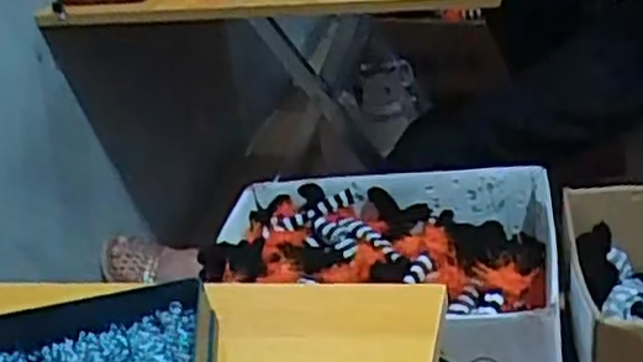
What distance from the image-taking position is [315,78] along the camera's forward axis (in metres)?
1.246

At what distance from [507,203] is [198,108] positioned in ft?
2.353

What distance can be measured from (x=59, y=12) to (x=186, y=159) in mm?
701

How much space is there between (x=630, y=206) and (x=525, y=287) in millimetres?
207

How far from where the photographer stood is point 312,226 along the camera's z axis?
1.042 m

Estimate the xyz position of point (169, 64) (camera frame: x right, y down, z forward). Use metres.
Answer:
(-0.249, -0.192, 1.428)

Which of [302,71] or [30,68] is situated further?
[302,71]

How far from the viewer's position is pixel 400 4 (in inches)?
37.23

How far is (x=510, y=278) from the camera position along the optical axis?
90.0cm

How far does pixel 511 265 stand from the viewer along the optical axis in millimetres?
903

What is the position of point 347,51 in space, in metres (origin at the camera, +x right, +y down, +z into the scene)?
(0.043, -0.206, 1.340)

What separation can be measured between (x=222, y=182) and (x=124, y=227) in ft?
2.001

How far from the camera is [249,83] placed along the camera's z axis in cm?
149.8

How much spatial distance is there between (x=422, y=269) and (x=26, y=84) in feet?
1.780

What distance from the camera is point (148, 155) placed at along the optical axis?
1.725 meters

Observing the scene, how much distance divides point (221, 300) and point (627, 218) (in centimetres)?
67.1

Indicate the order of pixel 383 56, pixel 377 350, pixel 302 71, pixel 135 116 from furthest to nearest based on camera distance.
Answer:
pixel 135 116 > pixel 383 56 > pixel 302 71 > pixel 377 350

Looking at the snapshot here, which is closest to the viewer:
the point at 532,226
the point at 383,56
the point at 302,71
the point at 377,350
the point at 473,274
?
the point at 377,350

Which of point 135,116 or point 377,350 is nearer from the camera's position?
point 377,350

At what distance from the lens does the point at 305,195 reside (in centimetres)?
106.7

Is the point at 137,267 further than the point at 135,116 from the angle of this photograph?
No

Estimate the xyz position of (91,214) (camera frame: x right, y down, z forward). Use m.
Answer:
(-0.319, 0.048, 1.207)

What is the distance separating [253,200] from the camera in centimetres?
108.7
